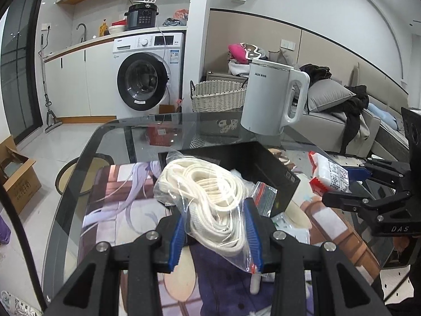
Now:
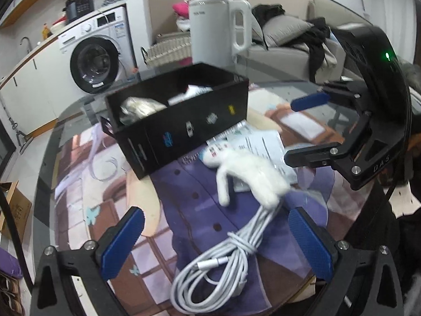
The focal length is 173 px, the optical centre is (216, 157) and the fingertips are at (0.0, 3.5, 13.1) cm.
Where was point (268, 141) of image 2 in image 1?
[299, 238]
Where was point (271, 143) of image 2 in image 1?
[301, 240]
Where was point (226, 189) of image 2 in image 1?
[258, 283]
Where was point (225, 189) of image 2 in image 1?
[257, 282]
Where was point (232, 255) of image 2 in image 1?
out of view
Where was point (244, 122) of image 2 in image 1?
[282, 214]
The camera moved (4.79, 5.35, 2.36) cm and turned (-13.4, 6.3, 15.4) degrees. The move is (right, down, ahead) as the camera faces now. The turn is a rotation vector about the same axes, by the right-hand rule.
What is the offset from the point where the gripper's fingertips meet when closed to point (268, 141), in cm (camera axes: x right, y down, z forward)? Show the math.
In image 1: (299, 238)
Lens distortion: too large to triangulate
Depth ≈ 21.2 cm
Right of the camera ≈ 6.5 cm
Down from the camera ≈ -2.1 cm
From the fingertips = (right, down, depth) − fingertips = (6.5, -2.1, 21.2) − (0.0, 3.5, 13.1) = (6.5, -5.6, 8.1) cm
If I closed now, would that point be between the fingertips? no
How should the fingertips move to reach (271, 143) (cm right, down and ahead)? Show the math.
In image 1: (301, 240)
Lens distortion: too large to triangulate
Depth ≈ 20.9 cm
Right of the camera ≈ 6.9 cm
Down from the camera ≈ -1.8 cm
From the fingertips = (right, down, depth) − fingertips = (6.9, -1.8, 20.9) − (0.0, 3.5, 13.1) = (6.9, -5.3, 7.8) cm
If I closed now, would that point be between the fingertips? no
